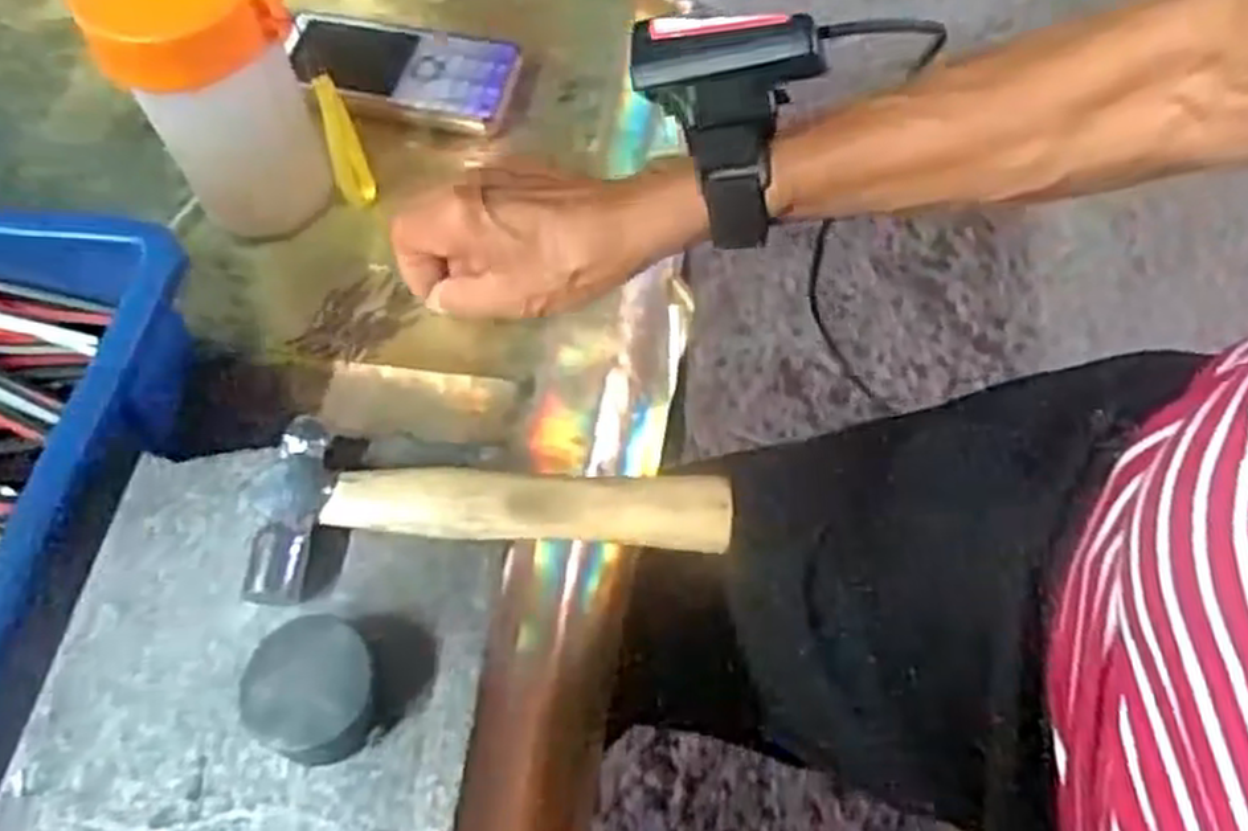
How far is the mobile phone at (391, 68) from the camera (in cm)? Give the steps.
Edges: (290, 58), (516, 93)
Real span across the line of sight ≈ 11.5 cm
Span in the image = √((516 - 290)² + (93 - 58)²) = 229 px
Focal length ≈ 1040 px
Distance from the camera = focal length × real span / span in the image = 1040 × 11.5 / 229 = 52.2 cm
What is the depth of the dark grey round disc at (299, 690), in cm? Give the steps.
Edges: (307, 614), (307, 767)
Real span across the line of sight ≈ 4.4 cm
Span in the image = 767 - 614 = 153 px
Distance from the camera = focal length × real span / span in the image = 1040 × 4.4 / 153 = 29.9 cm
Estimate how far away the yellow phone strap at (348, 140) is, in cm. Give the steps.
Edges: (320, 75), (364, 207)
Real span across the line of sight ≈ 6.1 cm
Span in the image = √((364 - 320)² + (207 - 75)²) = 139 px
Distance from the camera = focal length × real span / span in the image = 1040 × 6.1 / 139 = 45.6 cm
